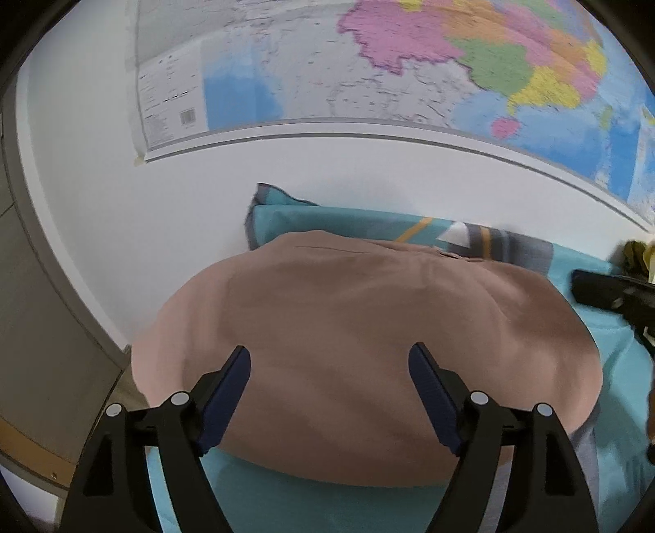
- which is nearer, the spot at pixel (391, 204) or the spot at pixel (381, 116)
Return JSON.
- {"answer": "spot at pixel (381, 116)"}
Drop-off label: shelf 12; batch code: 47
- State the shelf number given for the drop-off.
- The drop-off is shelf 12.
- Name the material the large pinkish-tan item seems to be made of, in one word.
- Fabric
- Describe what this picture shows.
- A pinkish-tan cloth item lies on blue bedding in front of a gripper, with a colourful map on the white wall behind it.
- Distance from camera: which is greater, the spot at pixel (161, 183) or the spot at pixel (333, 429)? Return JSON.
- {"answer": "spot at pixel (161, 183)"}
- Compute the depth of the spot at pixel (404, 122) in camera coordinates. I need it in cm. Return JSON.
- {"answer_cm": 21.7}
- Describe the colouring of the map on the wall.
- It has patches of pink, orange, green and yellow beside pale grey land and blue water.
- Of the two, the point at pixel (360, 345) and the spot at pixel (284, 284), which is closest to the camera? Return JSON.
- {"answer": "point at pixel (360, 345)"}
